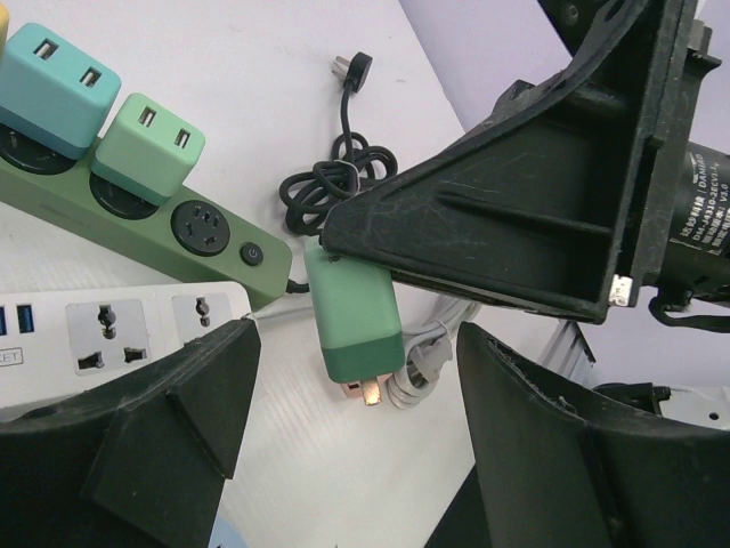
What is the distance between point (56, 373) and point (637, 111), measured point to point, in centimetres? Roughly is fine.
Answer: The estimated distance from point (637, 111) to point (56, 373) is 24 centimetres.
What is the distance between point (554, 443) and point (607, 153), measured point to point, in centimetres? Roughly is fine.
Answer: The estimated distance from point (607, 153) to point (554, 443) is 10 centimetres.
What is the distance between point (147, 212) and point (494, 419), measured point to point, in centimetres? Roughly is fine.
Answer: The estimated distance from point (494, 419) to point (147, 212) is 22 centimetres.
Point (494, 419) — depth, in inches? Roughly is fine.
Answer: From the lens, point (494, 419) is about 4 inches away.
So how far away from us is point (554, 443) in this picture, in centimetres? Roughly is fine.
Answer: The depth of point (554, 443) is 7 centimetres.
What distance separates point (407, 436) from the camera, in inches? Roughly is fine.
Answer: The range from the camera to point (407, 436) is 15 inches.
